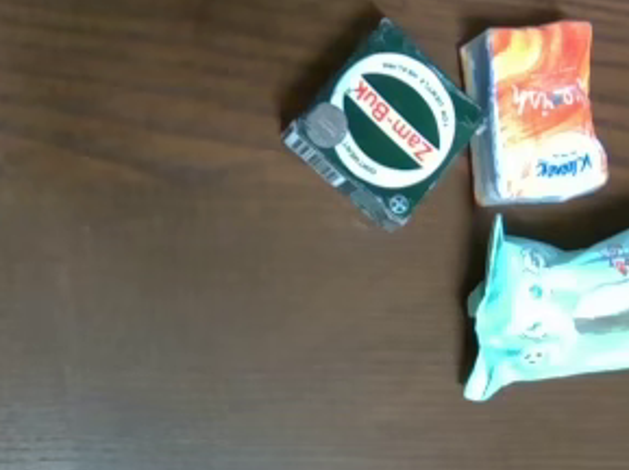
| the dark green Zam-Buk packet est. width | 6.2 centimetres. |
